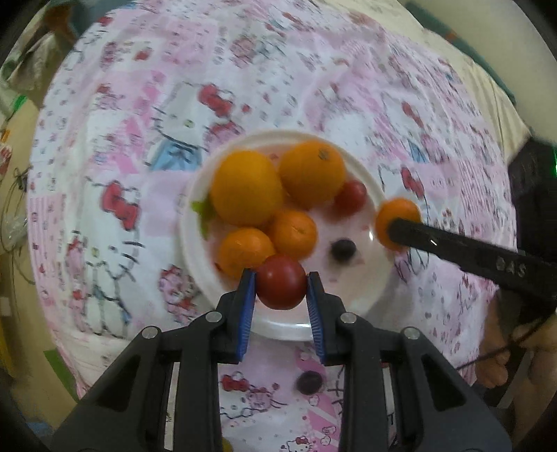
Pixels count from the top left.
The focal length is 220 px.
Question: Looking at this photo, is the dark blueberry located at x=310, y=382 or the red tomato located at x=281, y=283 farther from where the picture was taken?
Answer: the dark blueberry

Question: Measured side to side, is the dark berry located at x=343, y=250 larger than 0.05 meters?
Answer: no

